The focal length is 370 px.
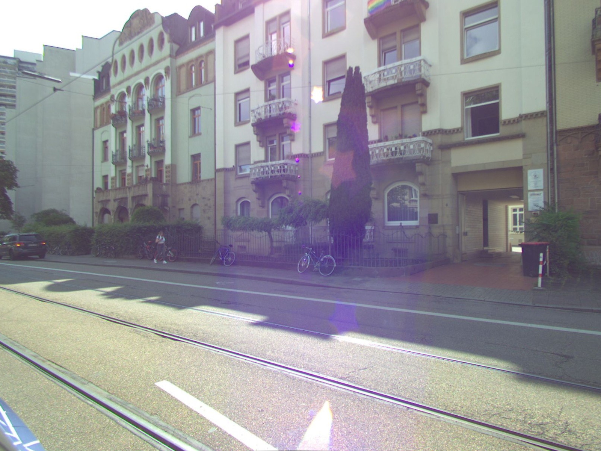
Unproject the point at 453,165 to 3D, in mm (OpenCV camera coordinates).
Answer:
(6657, -2545, 16315)

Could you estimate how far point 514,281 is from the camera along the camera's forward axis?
35.6 ft

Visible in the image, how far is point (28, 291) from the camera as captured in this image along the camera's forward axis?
10215 mm

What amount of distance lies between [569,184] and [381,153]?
763 cm

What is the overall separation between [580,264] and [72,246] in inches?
1157

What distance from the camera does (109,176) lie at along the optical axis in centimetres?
3661

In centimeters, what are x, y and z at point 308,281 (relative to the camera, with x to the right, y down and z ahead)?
(25, 174, 1204)

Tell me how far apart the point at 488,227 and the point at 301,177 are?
11.4 metres

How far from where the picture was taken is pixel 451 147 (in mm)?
16344

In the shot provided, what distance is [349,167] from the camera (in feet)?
44.0

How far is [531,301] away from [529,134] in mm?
8716

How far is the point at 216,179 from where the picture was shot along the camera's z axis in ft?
85.9

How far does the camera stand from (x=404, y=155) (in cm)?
1651

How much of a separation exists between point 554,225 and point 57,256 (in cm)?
3004

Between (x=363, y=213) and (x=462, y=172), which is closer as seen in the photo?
(x=363, y=213)

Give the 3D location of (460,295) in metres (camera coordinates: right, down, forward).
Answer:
(3.97, 1.67, 9.33)

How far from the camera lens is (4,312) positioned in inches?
283

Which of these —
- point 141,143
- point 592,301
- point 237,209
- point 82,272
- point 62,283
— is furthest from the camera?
point 141,143

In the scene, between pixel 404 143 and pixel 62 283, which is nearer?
pixel 62 283

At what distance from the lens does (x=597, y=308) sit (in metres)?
7.62

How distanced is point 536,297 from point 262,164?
15.8 meters

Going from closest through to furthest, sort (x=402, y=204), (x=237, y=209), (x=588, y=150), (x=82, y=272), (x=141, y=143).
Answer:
(x=588, y=150) < (x=82, y=272) < (x=402, y=204) < (x=237, y=209) < (x=141, y=143)

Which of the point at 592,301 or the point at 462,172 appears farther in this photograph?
the point at 462,172
